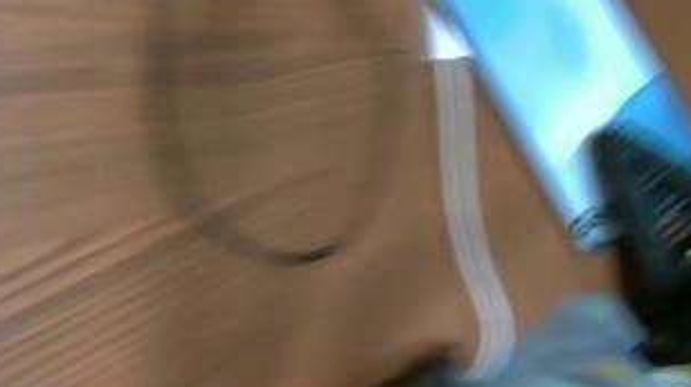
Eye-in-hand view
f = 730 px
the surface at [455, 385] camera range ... 77.8 centimeters
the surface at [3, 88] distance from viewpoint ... 38.9 centimeters
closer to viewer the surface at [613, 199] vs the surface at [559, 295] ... the surface at [613, 199]
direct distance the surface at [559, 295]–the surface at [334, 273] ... 52.1 centimeters
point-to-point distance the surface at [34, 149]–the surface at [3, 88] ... 3.5 centimeters
